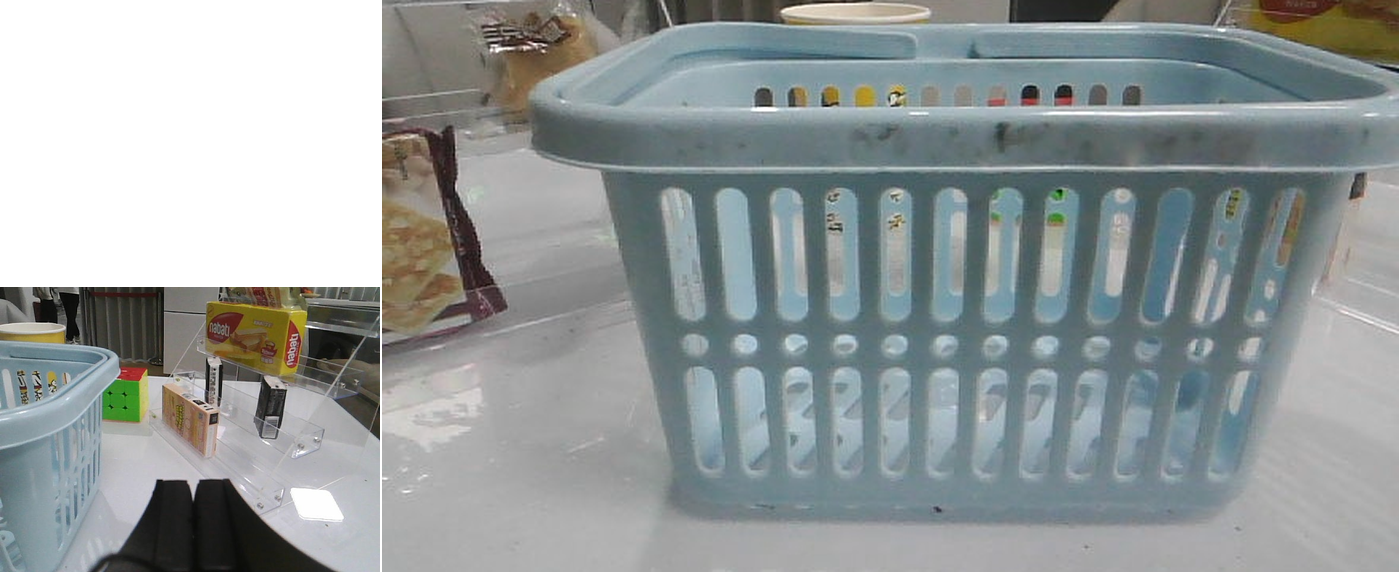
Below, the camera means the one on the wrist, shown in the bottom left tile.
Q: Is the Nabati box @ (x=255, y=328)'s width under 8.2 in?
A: Yes.
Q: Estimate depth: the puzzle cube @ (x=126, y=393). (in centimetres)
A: 58 cm.
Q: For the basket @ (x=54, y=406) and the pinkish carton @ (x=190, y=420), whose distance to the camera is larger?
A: The pinkish carton.
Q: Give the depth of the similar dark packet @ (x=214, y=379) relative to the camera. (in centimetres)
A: 49 cm.
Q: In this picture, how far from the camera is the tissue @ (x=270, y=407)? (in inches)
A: 15 in.
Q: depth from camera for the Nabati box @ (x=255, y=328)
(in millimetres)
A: 453 mm.
